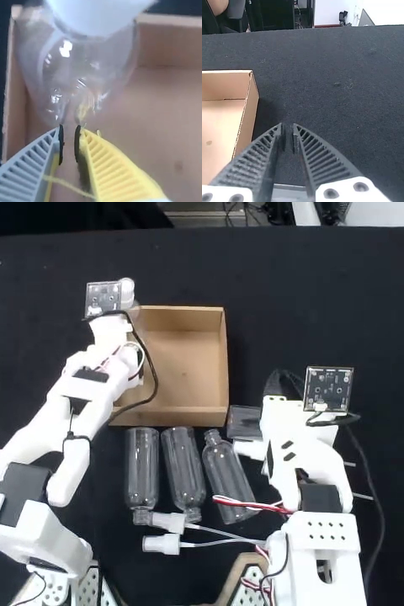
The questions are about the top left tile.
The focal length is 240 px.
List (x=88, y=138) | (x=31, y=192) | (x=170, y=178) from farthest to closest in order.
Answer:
(x=170, y=178)
(x=88, y=138)
(x=31, y=192)

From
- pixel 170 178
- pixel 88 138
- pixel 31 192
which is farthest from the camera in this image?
pixel 170 178

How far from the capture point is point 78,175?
153mm

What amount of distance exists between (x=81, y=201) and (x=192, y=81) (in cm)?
11.6

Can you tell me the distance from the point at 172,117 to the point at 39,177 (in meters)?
0.110

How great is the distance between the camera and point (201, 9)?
20.5cm

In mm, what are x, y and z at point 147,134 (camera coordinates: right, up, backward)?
(32, -23, -166)

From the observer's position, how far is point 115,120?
0.165 meters

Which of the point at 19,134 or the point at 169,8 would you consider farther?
the point at 169,8

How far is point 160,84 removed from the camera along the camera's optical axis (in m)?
0.179

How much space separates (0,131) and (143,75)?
10.5 cm

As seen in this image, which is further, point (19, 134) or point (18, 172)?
point (19, 134)

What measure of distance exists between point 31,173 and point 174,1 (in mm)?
177

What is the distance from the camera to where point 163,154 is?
0.165 m

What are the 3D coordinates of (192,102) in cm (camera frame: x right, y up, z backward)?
(6.6, -0.1, -17.9)

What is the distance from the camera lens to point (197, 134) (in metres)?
0.173

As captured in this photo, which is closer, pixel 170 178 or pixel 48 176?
pixel 48 176

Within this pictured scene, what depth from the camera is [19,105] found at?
13.5 centimetres

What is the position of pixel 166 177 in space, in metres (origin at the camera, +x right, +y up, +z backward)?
(0.042, -0.050, -0.161)

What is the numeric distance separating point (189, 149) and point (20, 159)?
0.117 meters

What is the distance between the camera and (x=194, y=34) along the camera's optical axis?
0.487 feet

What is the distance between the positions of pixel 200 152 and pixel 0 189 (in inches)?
5.27

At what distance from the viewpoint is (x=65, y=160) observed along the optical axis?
15.3cm
